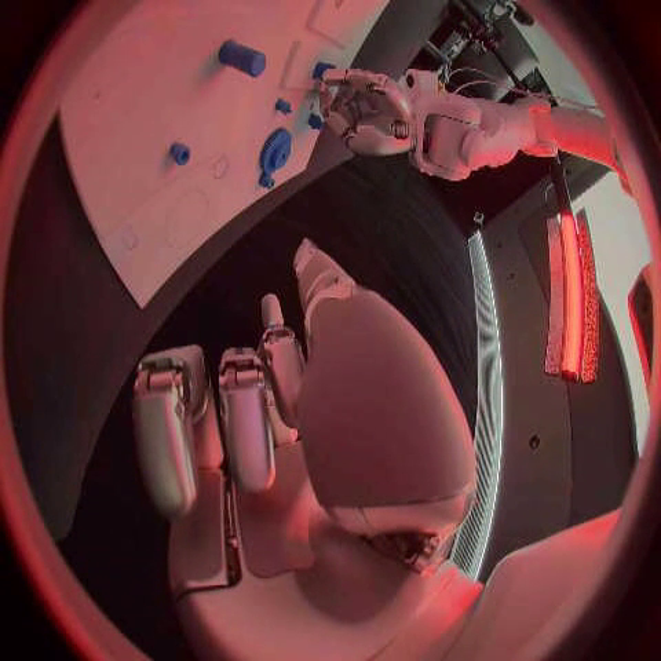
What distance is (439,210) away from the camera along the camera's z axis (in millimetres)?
1783

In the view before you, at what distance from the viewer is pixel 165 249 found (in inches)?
6.27

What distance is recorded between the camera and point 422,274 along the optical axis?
3.708 ft

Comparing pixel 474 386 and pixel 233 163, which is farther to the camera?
pixel 474 386

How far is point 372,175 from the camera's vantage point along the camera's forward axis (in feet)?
3.907

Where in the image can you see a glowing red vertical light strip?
[572, 295]

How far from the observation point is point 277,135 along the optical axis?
0.664ft

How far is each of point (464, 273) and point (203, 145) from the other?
2237 millimetres

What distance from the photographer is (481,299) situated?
5.208 feet

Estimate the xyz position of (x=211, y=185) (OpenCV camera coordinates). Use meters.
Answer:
(-0.136, -0.137, 0.170)

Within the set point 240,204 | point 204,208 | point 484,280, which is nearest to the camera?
point 204,208

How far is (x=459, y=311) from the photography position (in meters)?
1.309

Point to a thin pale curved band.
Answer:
(485, 400)

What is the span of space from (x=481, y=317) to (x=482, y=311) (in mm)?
62

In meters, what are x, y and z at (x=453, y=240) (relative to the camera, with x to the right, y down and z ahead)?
(1.451, -0.812, 1.724)

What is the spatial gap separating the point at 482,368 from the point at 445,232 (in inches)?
46.33

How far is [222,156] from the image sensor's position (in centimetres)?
15.5

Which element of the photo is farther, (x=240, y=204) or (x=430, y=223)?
(x=430, y=223)

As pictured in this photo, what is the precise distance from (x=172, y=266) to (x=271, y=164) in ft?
0.606
